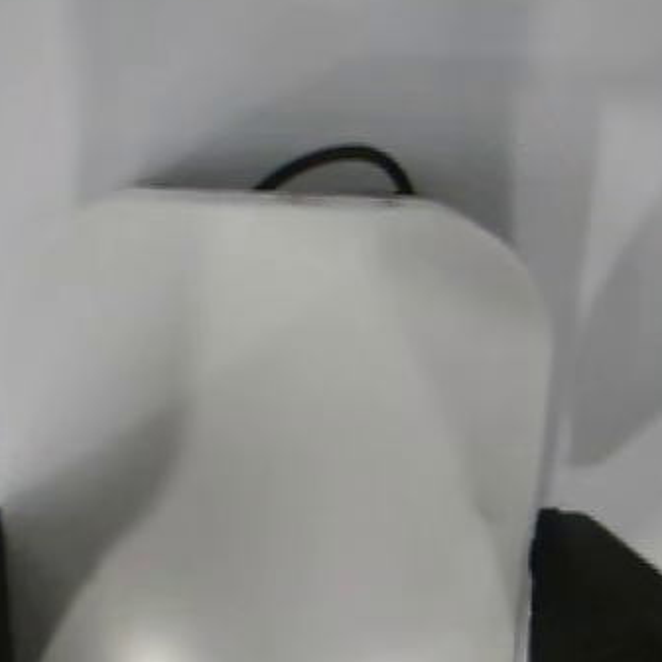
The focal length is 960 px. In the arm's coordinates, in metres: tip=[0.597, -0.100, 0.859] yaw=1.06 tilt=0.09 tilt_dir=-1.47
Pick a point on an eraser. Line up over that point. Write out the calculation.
Eraser: at (276, 529)
Spot straight below the gripper: (271, 579)
Gap right in the image ≈ 0.001 m
Gap up in the image ≈ 0.012 m
Image right, in the arm's axes = (cos(yaw), sin(yaw)) = (cos(1.06), sin(1.06)) = (0.489, 0.872)
Image up, in the arm's axes = (-sin(yaw), cos(yaw)) = (-0.872, 0.489)
Move = gap right × image right + gap up × image up = 0.001 × (0.489, 0.872) + 0.012 × (-0.872, 0.489) = (-0.010, 0.007) m
Goal = tip + move = (0.597, -0.100) + (-0.010, 0.007) = (0.587, -0.093) m
Length of the move = √((-0.010)² + 0.007²) = 0.012 m
Lined up to begin with (within 0.02 m)? 0.012 < 0.02, so yes
